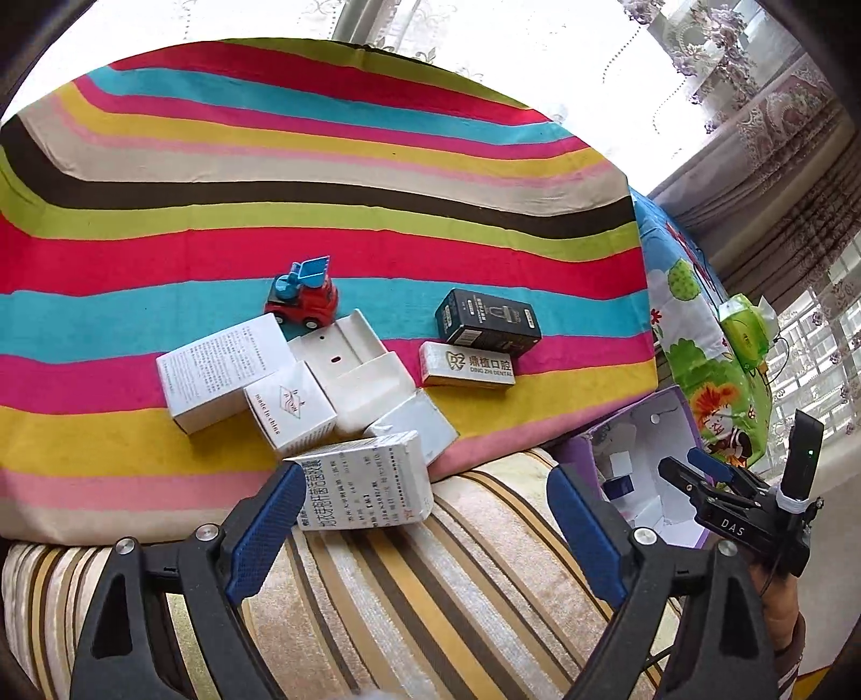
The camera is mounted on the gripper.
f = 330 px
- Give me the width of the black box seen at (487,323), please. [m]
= 0.048
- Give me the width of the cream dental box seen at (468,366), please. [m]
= 0.031
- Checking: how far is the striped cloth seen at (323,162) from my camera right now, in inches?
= 13.7
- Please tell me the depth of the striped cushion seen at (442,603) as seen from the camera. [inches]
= 5.1
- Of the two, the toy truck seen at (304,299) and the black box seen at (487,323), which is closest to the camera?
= toy truck
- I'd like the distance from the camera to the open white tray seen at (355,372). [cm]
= 21.4
